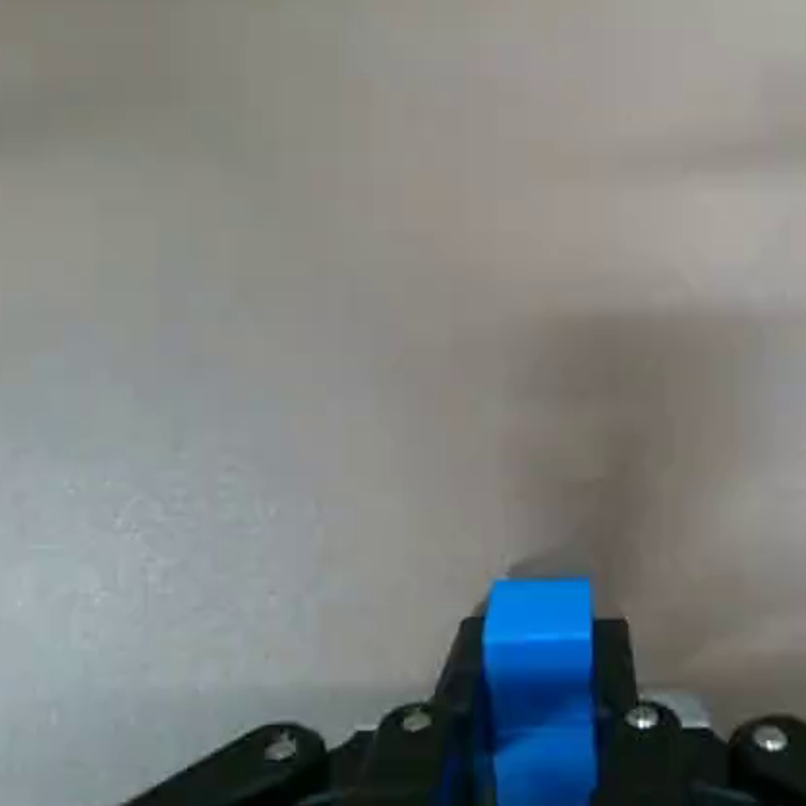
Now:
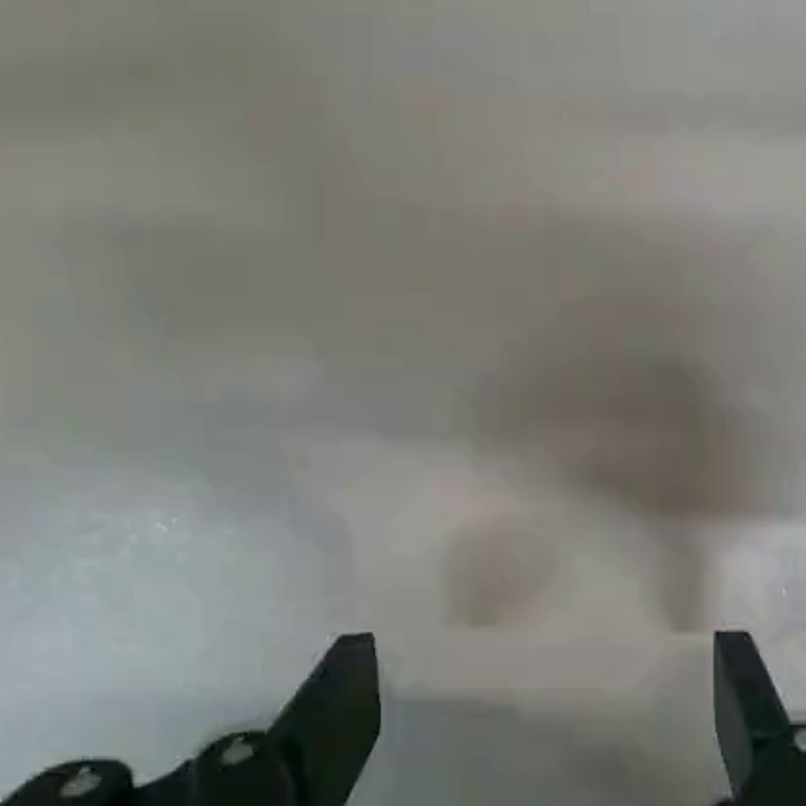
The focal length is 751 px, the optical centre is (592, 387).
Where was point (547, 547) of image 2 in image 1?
[498, 189]
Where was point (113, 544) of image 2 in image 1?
out of view
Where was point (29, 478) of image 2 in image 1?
out of view
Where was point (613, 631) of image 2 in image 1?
[588, 289]
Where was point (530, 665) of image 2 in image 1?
[494, 346]
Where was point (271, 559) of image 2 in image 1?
[177, 246]
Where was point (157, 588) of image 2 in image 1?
[53, 300]
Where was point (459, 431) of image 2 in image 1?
[375, 49]
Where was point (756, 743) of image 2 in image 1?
on the gripper
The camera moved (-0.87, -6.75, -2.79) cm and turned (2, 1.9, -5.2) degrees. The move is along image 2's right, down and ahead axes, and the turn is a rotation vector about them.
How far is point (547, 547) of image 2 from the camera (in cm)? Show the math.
Match in image 1: (498, 189)
Lens distortion: small
Corrected for the turn = (498, 189) rotated by (-2, -1.9, 5.2) degrees = (491, 207)
Parallax in y = 207 - 547 = -340 px
Pixels from centre = 207 - 387 = -180 px
Depth = (focal length * move down - pixels from centre * move ahead) / parallax = (751 * (-6.75) - (-180) * (-2.79)) / (-340) = (-5069.25 - 502.2) / (-340) = -5571.45 / (-340) = 16.4 cm
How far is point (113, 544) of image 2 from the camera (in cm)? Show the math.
Match in image 1: out of view, so can't triangulate
Depth ~ 16.8 cm
